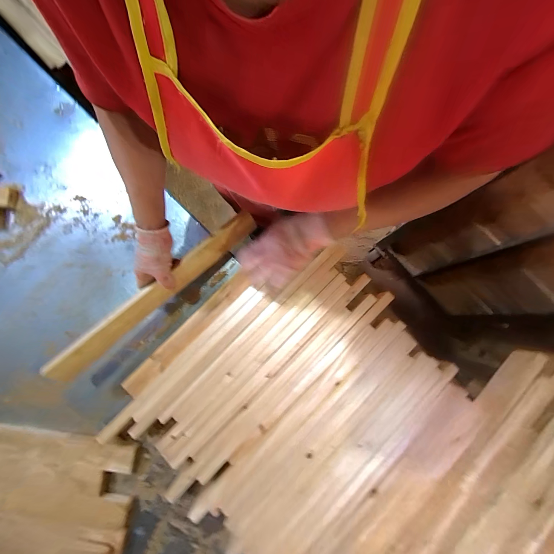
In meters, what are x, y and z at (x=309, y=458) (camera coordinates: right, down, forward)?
(0.063, 0.348, 0.450)

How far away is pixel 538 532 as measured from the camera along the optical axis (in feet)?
1.27

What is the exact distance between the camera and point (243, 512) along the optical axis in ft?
1.42

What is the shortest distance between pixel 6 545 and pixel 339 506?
0.65 m

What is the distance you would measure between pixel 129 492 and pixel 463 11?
804 mm

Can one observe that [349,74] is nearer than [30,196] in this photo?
Yes

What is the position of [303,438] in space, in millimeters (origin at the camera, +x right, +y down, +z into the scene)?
(52, 312, 453)

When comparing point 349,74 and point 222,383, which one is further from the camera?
point 222,383

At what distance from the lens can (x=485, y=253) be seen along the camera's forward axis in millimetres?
747

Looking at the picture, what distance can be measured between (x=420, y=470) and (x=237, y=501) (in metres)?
0.34

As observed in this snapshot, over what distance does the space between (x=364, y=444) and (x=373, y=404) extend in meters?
0.07

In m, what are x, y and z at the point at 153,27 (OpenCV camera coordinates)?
(-0.085, -0.173, 0.162)

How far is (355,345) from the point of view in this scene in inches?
18.95

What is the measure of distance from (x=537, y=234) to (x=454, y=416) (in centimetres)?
48.0

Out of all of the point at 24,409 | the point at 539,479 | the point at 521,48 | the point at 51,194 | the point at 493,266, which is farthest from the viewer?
the point at 493,266

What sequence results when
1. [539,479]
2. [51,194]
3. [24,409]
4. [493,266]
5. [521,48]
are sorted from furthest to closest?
[493,266] > [51,194] > [24,409] > [539,479] > [521,48]

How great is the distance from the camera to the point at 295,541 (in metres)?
0.43

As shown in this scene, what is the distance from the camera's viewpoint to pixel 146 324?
53.9cm

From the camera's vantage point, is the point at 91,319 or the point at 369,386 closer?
the point at 369,386

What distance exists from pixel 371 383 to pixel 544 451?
0.970 ft

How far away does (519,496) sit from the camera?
0.40m

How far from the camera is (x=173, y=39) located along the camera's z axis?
0.17m

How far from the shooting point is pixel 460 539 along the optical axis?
386 millimetres
